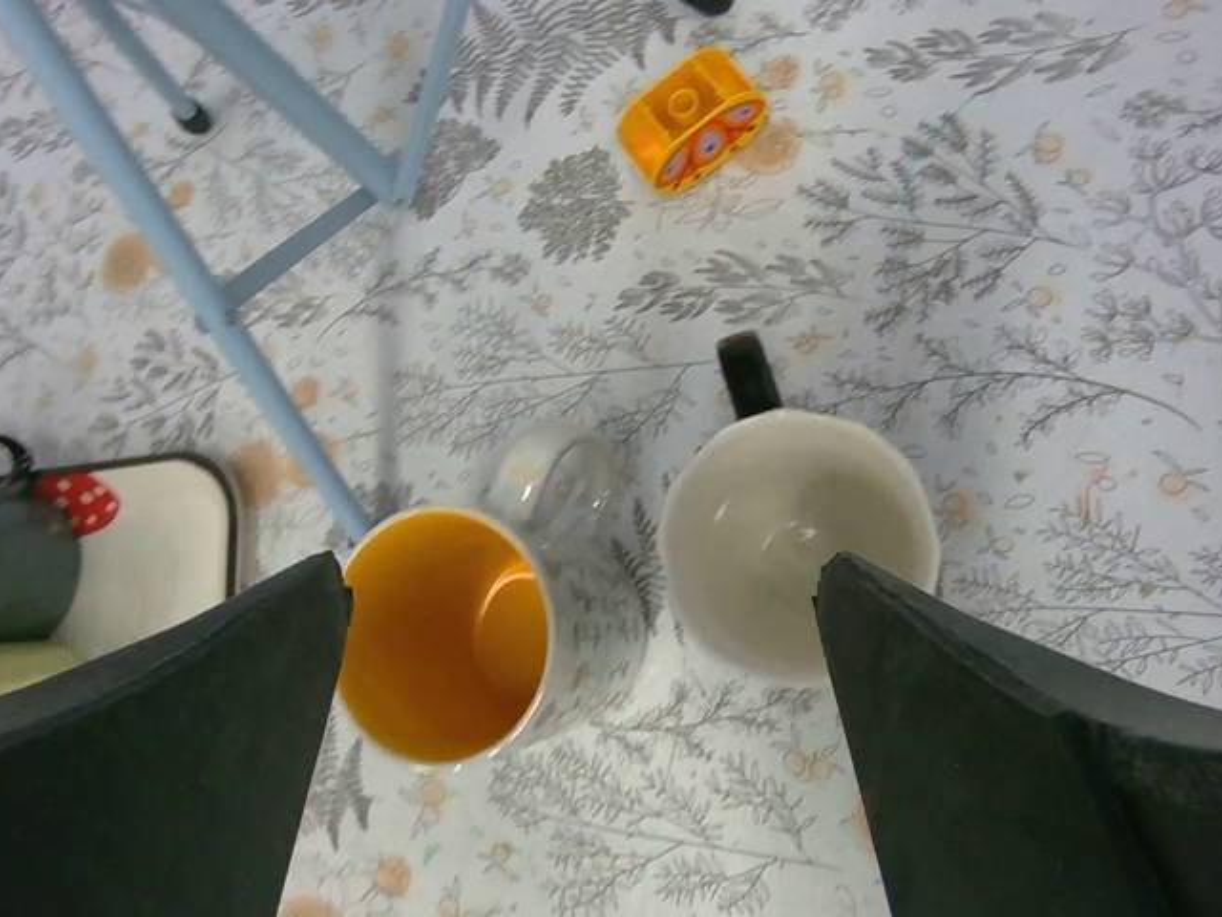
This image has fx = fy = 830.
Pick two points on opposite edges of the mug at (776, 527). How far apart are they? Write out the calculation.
Physical span ≈ 8.2 cm
Edges: (689, 635), (860, 424)
Span in the image = √((860 − 689)² + (635 − 424)²) = 272 px
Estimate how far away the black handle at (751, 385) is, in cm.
28.0
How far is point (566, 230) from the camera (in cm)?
42.0
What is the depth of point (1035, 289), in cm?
34.2
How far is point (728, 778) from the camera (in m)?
0.349
